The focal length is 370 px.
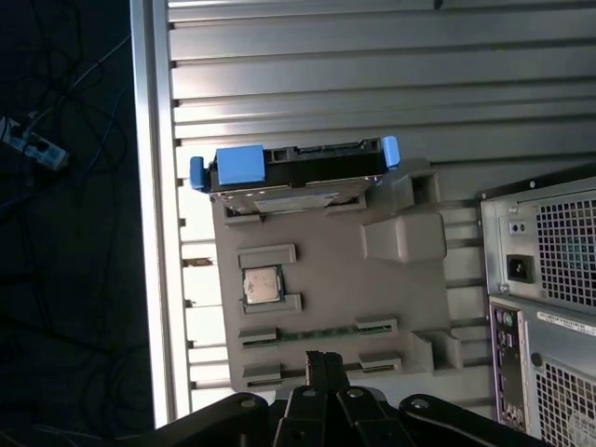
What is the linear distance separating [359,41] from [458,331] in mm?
307

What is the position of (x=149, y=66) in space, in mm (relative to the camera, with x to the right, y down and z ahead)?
(-148, -161, 363)

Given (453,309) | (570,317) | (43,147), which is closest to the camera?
(570,317)

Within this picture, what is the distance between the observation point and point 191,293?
1.178 ft

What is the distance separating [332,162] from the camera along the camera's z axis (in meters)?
0.210

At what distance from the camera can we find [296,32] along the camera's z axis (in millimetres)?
369

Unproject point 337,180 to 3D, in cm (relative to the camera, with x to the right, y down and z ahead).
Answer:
(2.2, -2.8, 21.1)

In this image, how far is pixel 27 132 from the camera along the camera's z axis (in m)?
1.114

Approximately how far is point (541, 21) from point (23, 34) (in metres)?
1.413

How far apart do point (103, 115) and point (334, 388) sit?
127.4 centimetres

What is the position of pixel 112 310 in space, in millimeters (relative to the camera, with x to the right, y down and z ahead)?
(-573, 253, 1128)

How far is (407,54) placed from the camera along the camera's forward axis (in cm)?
37.1

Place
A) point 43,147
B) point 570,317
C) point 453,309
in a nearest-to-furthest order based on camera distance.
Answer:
point 570,317 < point 453,309 < point 43,147

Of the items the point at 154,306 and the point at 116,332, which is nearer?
the point at 154,306

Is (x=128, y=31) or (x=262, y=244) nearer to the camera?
(x=262, y=244)

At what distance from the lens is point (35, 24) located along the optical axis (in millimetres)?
1151

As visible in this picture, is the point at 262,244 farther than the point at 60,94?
No

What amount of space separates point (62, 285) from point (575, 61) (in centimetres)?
130.3

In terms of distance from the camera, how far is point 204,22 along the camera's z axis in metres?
0.368

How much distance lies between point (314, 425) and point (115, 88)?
131.0cm

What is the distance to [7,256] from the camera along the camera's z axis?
111.8 centimetres

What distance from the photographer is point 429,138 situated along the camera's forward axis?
36.9 cm

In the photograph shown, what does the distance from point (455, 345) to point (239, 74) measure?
0.326 meters
